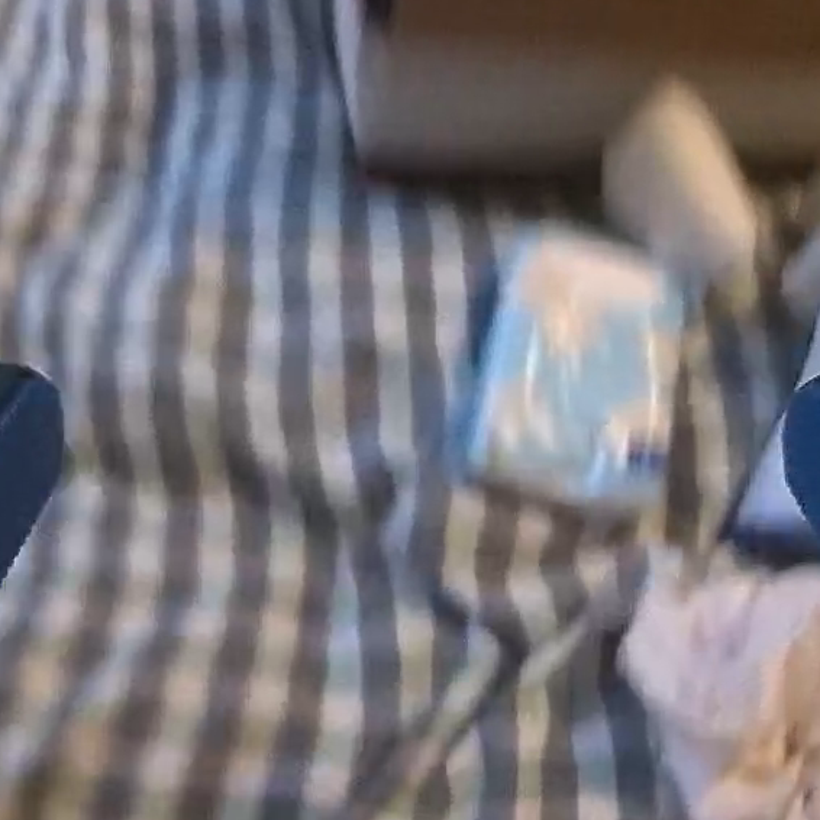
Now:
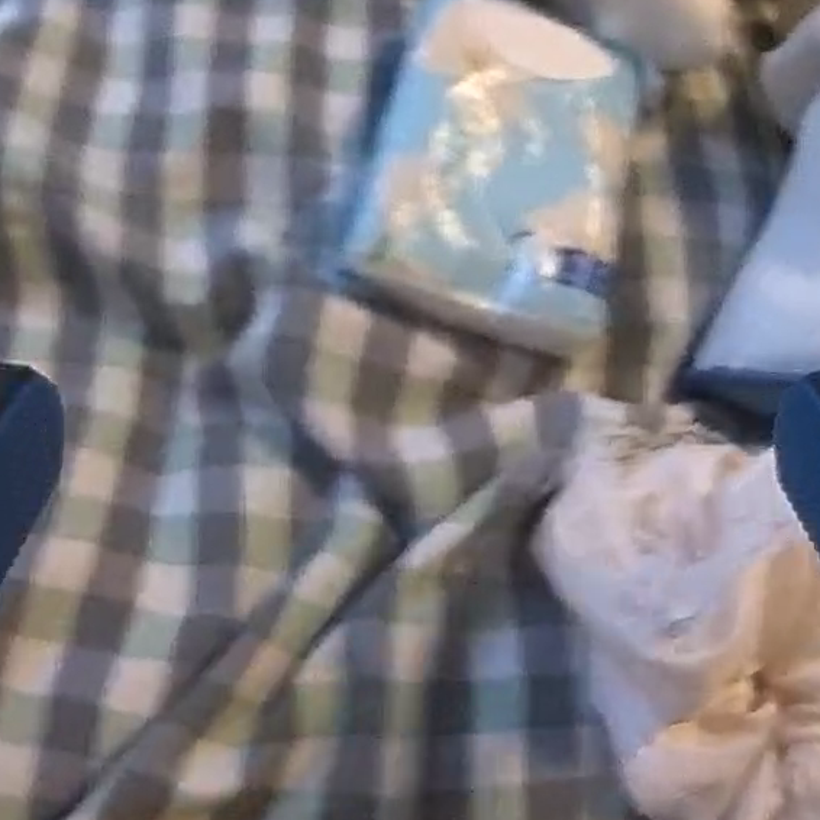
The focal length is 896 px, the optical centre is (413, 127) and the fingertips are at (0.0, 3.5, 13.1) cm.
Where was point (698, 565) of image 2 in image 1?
[736, 660]
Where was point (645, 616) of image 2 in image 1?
[696, 702]
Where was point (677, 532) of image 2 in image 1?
[721, 638]
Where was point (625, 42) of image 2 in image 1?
[674, 261]
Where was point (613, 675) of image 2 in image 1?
[678, 746]
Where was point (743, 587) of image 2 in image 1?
[769, 672]
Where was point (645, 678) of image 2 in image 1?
[699, 747]
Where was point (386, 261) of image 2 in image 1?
[497, 461]
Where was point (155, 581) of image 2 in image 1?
[333, 708]
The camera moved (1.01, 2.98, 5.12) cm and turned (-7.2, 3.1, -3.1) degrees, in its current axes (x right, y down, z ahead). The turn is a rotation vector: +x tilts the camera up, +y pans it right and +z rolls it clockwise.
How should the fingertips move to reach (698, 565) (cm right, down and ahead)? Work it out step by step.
In image 1: (736, 660)
Lens distortion: too large to triangulate
Depth by eye ≈ 12.9 cm
Right of the camera ≈ 4.7 cm
Down from the camera ≈ 7.2 cm
Offset = (right, down, depth) − fingertips = (4.7, 7.2, 12.9) − (0.0, 3.5, 13.1) = (4.7, 3.7, -0.2) cm
Would the fingertips close on that exact spot? no
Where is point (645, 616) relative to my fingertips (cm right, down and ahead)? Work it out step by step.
In image 1: (696, 702)
Lens distortion: too large to triangulate
Depth by eye ≈ 12.4 cm
Right of the camera ≈ 3.7 cm
Down from the camera ≈ 7.8 cm
Offset = (right, down, depth) − fingertips = (3.7, 7.8, 12.4) − (0.0, 3.5, 13.1) = (3.7, 4.3, -0.7) cm
Would the fingertips close on that exact spot? no
